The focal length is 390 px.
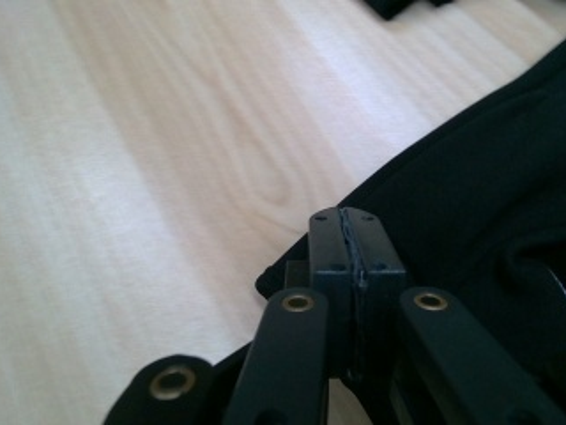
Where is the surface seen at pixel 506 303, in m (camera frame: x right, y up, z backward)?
(0.056, -0.023, -0.093)

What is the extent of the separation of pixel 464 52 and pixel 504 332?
0.10 meters

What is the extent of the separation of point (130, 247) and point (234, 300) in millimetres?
38

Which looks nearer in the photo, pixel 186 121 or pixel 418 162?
pixel 418 162

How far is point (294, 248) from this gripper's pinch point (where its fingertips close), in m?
0.01

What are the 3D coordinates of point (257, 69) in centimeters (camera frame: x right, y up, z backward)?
(-0.9, 5.2, -14.1)

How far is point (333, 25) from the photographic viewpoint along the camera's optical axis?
0.473 feet

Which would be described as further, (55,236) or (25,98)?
(25,98)

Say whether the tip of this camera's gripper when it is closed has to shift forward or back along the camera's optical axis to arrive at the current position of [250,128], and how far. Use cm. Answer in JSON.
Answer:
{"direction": "forward", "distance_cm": 2.2}

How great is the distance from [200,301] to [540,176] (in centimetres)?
10.4

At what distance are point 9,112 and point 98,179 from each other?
47mm

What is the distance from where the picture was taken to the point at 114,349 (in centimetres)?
11.2

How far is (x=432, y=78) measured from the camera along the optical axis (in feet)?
0.43

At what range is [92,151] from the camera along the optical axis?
5.35 inches

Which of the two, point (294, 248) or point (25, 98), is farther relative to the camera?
point (25, 98)

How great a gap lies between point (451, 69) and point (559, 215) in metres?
0.06

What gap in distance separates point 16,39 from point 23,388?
13.0 cm

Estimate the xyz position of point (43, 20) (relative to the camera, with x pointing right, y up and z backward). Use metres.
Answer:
(-0.096, 0.077, -0.160)

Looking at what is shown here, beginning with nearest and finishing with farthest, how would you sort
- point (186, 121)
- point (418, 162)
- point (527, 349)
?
point (527, 349) < point (418, 162) < point (186, 121)

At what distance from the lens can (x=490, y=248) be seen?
0.10 meters

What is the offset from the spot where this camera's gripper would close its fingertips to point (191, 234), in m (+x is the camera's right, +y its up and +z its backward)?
(-0.045, 0.002, -0.011)

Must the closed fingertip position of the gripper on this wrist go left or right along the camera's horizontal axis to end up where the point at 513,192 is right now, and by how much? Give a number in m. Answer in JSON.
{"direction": "right", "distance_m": 0.047}

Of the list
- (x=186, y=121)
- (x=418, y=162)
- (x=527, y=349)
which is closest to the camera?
(x=527, y=349)

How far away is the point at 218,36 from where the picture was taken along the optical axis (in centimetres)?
14.8

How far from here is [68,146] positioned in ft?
0.45

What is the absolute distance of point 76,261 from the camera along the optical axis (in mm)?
122

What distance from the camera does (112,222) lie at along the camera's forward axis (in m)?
0.13
